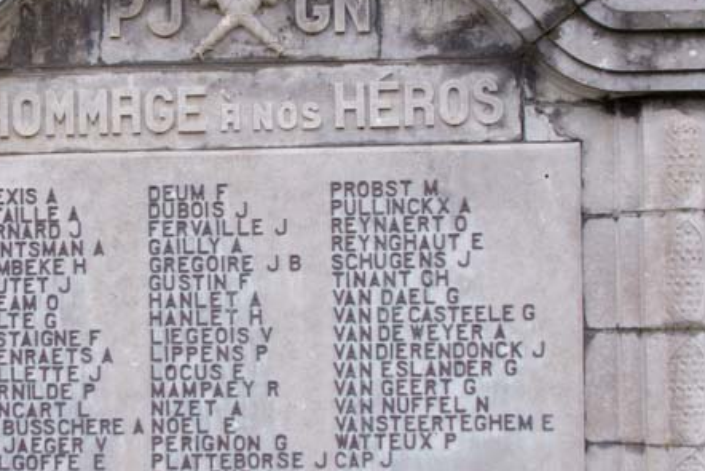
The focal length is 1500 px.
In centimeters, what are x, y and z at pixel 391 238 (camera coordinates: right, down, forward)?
(12, 1, 477)

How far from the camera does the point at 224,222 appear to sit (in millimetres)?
4747

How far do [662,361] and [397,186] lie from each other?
37.7 inches

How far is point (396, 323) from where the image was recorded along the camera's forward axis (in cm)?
477

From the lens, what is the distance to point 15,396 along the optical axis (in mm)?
4710

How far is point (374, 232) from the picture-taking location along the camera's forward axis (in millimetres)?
4773

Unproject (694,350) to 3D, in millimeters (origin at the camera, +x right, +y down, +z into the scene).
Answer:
(1025, 345, 4695)

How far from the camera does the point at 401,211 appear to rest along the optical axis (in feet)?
15.7

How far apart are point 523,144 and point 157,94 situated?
45.9 inches

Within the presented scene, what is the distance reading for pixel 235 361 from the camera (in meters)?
4.74

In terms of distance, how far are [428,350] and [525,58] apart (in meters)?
0.97

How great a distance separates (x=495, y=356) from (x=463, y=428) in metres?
0.25

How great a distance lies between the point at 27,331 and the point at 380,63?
4.62 feet

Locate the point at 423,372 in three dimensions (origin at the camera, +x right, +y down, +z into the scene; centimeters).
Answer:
(22, 43, 478)

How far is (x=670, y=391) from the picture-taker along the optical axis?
15.4 ft

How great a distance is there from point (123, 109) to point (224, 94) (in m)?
0.32

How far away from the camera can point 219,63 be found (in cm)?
478

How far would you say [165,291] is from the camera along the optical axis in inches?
186
